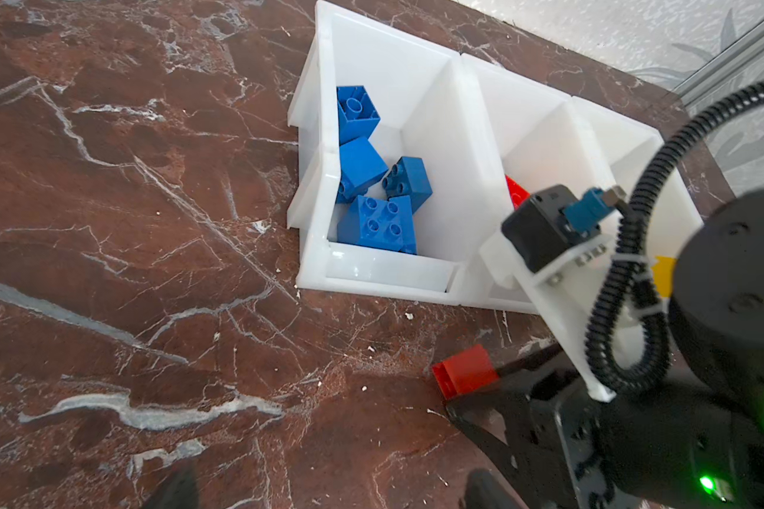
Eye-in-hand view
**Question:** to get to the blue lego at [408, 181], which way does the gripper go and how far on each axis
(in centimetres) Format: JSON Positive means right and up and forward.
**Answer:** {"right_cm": 6.3, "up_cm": 0.6, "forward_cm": 23.4}

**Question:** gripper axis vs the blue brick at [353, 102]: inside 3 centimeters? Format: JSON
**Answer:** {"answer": false}

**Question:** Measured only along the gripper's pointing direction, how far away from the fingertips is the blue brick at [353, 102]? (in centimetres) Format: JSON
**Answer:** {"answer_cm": 26.1}

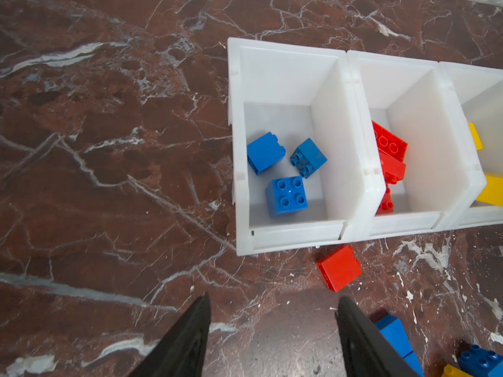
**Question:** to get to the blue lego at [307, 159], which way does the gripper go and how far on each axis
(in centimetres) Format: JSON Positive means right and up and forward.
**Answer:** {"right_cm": 3.9, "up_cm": 0.9, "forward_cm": 15.8}

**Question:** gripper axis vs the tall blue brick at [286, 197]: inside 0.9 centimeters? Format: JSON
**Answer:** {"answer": false}

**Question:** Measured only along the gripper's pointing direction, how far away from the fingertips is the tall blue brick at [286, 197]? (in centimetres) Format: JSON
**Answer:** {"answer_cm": 11.8}

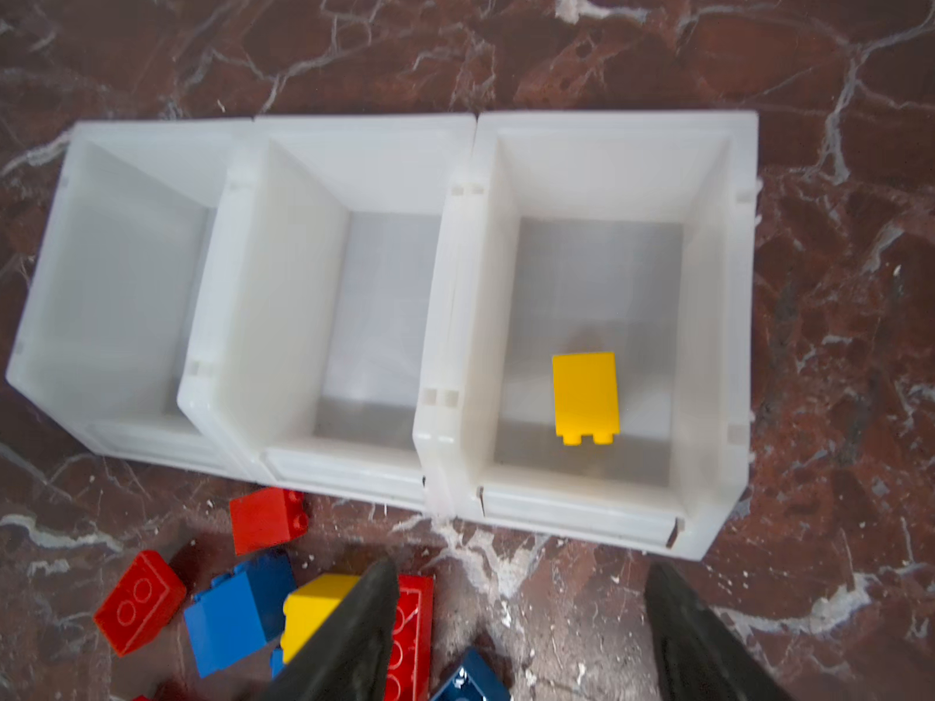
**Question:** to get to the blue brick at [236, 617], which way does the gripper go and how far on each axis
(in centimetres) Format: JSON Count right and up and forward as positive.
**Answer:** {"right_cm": -15.9, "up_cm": -14.2, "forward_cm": 7.8}

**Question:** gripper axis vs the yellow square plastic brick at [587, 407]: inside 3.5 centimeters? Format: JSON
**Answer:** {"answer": false}

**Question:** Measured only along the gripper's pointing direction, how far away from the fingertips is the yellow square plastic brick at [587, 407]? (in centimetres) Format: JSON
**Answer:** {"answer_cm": 10.4}

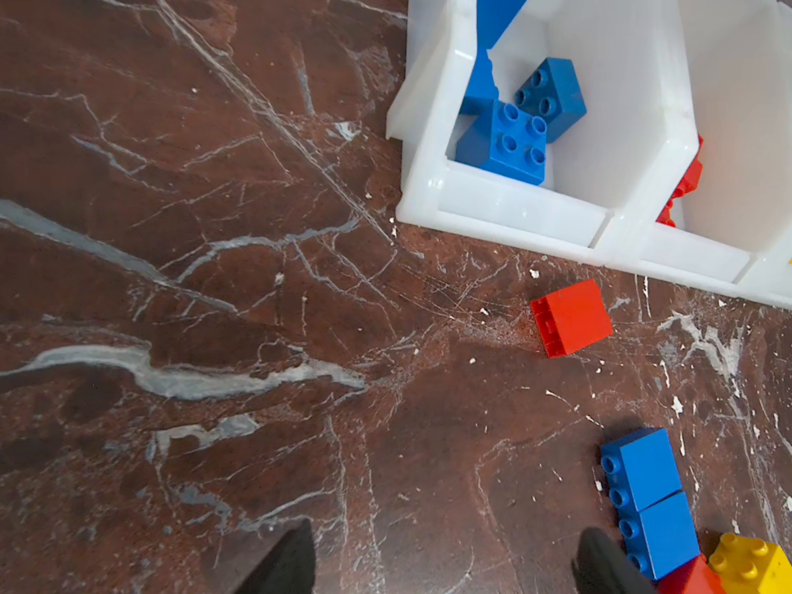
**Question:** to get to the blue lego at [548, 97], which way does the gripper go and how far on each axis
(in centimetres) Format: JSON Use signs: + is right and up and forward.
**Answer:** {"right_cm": 6.1, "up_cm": 7.3, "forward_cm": 20.4}

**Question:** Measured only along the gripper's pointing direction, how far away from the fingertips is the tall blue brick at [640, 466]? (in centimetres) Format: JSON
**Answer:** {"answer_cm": 11.1}

